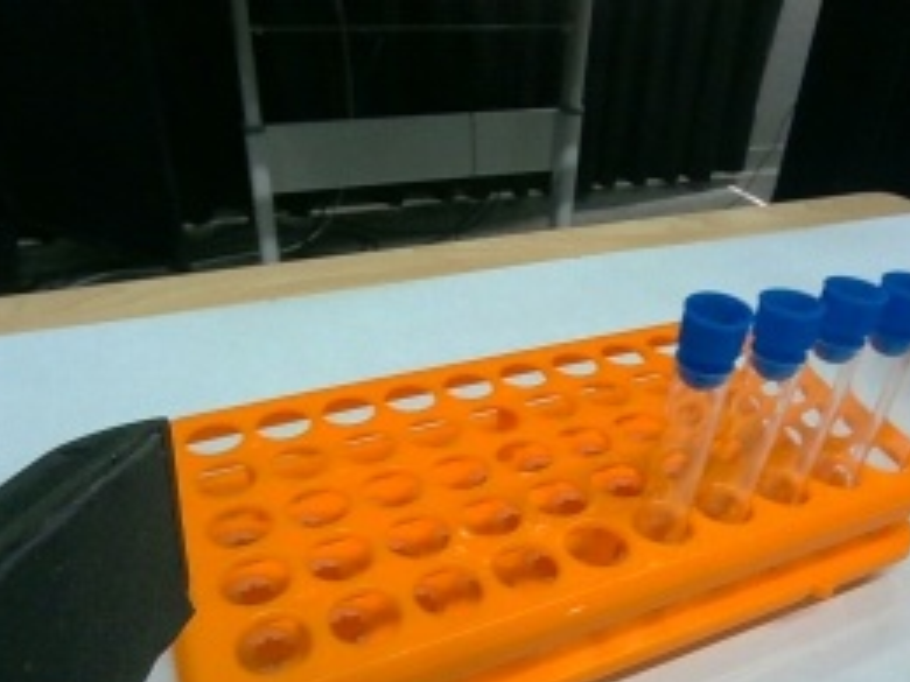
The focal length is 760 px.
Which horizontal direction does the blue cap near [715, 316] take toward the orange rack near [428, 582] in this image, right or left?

left

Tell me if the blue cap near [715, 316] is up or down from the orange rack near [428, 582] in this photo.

up

